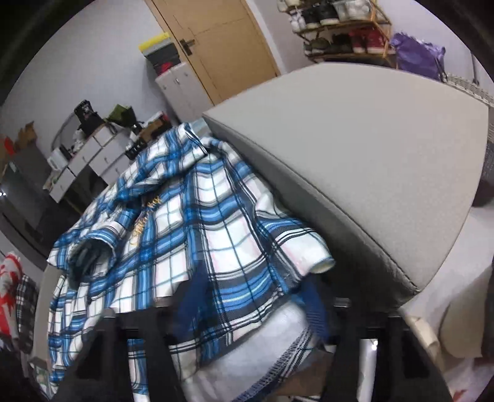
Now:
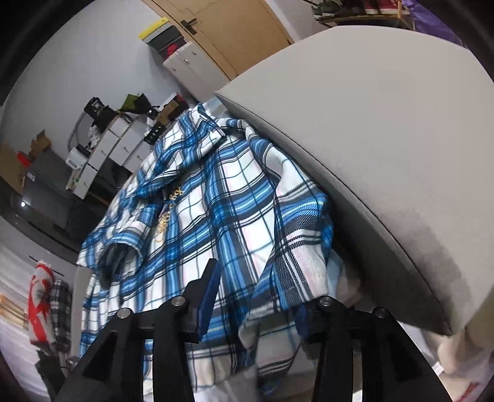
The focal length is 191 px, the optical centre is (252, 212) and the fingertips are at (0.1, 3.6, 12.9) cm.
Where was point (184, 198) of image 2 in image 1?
[162, 206]
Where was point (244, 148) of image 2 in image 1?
[218, 167]
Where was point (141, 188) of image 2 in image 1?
[121, 192]
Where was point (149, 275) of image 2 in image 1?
[120, 275]
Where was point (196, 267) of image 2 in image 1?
[169, 266]
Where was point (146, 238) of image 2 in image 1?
[121, 239]
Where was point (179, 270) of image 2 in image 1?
[152, 269]
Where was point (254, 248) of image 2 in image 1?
[221, 252]
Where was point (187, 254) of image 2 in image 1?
[161, 255]
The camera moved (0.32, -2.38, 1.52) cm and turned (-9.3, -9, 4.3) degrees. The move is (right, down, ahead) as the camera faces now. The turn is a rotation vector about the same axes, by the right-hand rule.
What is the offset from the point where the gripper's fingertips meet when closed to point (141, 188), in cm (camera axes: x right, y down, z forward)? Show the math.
Same point in image 1: (121, 192)
Lens distortion: too large to triangulate
Depth by eye ≈ 26.3 cm
Right of the camera ≈ -17.4 cm
Down from the camera ≈ -3.8 cm
Offset = (right, down, depth) - fingertips = (-17.4, -3.8, 26.3) - (0.1, 3.6, 12.9) = (-17.5, -7.4, 13.4) cm
Would the fingertips close on that exact spot? no
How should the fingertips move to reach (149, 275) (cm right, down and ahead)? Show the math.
Same point in image 1: (120, 275)
Lens distortion: too large to triangulate
Depth by eye ≈ 21.4 cm
Right of the camera ≈ -13.4 cm
Down from the camera ≈ 8.1 cm
Offset = (right, down, depth) - fingertips = (-13.4, 8.1, 21.4) - (0.1, 3.6, 12.9) = (-13.5, 4.5, 8.5) cm
Would the fingertips close on that exact spot? no
